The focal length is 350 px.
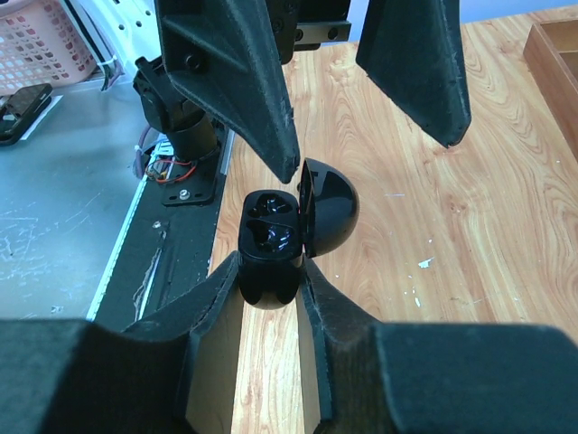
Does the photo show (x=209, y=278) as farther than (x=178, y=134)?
No

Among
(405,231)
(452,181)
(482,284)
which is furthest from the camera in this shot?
(452,181)

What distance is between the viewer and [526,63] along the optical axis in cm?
51.2

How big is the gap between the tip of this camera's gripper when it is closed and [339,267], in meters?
0.222

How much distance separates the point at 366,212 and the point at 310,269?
0.950ft

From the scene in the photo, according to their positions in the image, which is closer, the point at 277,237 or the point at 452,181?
the point at 277,237

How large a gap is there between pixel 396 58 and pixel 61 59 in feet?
2.621

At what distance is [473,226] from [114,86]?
700 mm

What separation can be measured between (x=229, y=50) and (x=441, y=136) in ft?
0.281

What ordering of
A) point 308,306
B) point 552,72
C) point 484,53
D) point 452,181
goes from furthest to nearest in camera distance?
point 484,53 > point 552,72 > point 452,181 > point 308,306

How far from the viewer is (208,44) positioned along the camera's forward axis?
0.401 ft

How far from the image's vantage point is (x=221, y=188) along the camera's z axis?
464 mm

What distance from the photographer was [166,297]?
37.4cm

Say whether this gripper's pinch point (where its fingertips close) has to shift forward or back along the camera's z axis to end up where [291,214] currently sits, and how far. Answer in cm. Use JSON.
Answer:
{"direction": "back", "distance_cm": 2.5}

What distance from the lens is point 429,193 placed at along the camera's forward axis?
398 mm

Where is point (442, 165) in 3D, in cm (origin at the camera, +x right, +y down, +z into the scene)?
(18.7, -6.0, 42.1)

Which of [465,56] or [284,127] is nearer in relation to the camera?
[284,127]

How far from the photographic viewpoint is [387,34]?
0.152 meters

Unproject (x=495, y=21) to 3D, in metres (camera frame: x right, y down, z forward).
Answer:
(0.363, -0.335, 0.603)

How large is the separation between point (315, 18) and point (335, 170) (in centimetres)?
9.7

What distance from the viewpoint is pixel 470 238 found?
13.89 inches

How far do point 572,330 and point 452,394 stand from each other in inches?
13.52

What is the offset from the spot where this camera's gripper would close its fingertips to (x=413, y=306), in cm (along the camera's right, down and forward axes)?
(12.2, 6.5, 17.0)

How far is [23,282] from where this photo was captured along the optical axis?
420 mm

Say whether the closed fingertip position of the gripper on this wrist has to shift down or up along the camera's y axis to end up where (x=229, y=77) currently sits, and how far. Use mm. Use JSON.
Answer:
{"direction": "up", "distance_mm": 69}

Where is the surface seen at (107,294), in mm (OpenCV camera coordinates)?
(-197, 88, 385)

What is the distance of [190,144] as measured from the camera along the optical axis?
18.27 inches
